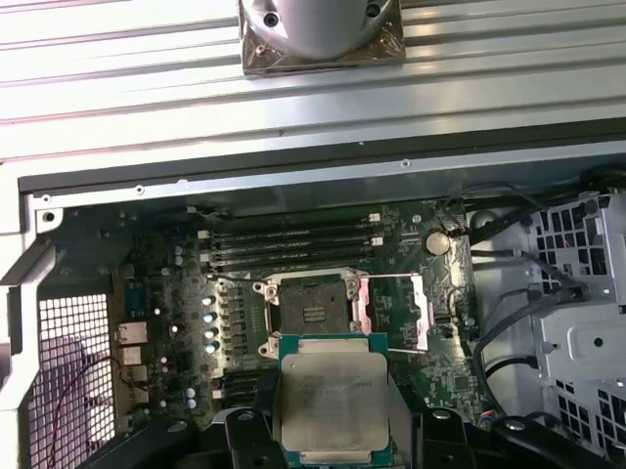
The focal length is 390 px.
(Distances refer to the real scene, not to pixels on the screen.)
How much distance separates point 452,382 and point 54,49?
0.49 meters

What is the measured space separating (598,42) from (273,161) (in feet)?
1.24

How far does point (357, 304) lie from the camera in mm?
331

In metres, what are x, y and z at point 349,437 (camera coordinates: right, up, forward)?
(0.015, -0.078, 0.152)

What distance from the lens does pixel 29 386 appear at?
0.682 ft

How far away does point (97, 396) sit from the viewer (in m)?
0.28

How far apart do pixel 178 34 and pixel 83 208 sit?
0.24 metres

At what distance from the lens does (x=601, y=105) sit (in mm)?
367

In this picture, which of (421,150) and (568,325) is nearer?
(421,150)

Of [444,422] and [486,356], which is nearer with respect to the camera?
[444,422]

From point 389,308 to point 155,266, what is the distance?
8.33 inches

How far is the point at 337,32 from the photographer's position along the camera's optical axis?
34.1 centimetres

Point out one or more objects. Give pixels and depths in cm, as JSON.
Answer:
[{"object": "cpu cover", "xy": [396, 313], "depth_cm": 33.9}]

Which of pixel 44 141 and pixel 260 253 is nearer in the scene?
pixel 260 253

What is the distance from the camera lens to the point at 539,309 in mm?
269

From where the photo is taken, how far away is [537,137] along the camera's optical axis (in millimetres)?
197

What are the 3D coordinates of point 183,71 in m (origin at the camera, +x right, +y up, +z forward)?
(-0.126, 0.166, 0.383)

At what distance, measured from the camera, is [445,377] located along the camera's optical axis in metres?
0.33
